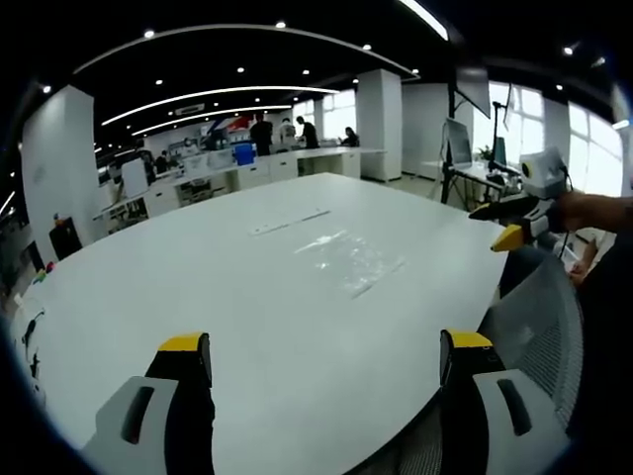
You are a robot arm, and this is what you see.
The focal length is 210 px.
1. What distance separates the spot at pixel (185, 340) from the camera in m?
It's roughly 0.08 metres from the lens.
2. What's the depth of the spot at pixel (145, 244) in this frame in m?
The depth is 0.57 metres.
3. the depth at the spot at pixel (168, 232) in m?
0.66 metres or so.
4. Based on this photo, what's the distance between the spot at pixel (168, 232) and the spot at pixel (185, 340) in m?
Just about 0.79 metres.
5. between the spot at pixel (201, 173) and the spot at pixel (375, 100) which is further from camera
Farther: the spot at pixel (375, 100)
6. Tell me if the spot at pixel (401, 166) is beyond 6 metres from the camera.
nope
